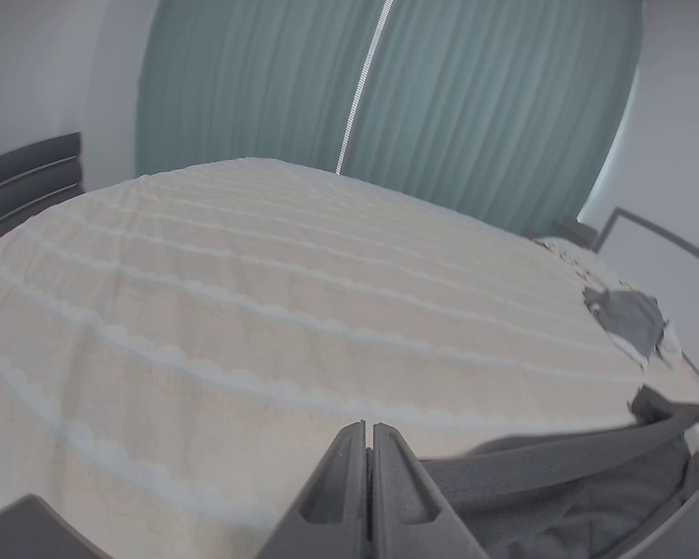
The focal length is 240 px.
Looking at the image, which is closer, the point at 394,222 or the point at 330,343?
the point at 330,343

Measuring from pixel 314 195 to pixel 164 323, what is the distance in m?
0.545

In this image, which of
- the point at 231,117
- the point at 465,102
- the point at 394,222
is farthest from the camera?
the point at 231,117

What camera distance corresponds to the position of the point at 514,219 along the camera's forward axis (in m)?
1.474

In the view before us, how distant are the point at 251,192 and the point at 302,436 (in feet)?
1.807

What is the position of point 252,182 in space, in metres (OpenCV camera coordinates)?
(-0.269, -0.269, 0.635)

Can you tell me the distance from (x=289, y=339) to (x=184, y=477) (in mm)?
123

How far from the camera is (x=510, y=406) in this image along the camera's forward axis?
174 mm

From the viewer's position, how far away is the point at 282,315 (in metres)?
0.216

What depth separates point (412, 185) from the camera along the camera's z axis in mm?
1443

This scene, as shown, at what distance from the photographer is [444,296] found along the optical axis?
32.0cm

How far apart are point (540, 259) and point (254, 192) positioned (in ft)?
3.348

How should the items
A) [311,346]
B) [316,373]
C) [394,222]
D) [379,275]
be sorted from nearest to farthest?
1. [316,373]
2. [311,346]
3. [379,275]
4. [394,222]

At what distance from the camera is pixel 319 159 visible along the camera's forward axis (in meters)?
1.440

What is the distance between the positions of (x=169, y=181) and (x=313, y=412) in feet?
2.117

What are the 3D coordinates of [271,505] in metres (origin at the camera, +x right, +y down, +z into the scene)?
(-0.042, 0.112, 0.090)

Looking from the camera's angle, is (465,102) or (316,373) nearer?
(316,373)

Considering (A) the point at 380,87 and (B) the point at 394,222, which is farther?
(A) the point at 380,87

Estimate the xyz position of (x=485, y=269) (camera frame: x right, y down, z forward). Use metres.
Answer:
(0.292, -0.026, 0.478)

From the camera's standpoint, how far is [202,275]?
9.28 inches

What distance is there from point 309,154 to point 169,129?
1106 millimetres

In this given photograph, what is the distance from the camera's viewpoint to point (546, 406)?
0.178 metres

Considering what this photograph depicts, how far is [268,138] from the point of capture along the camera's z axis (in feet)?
4.631
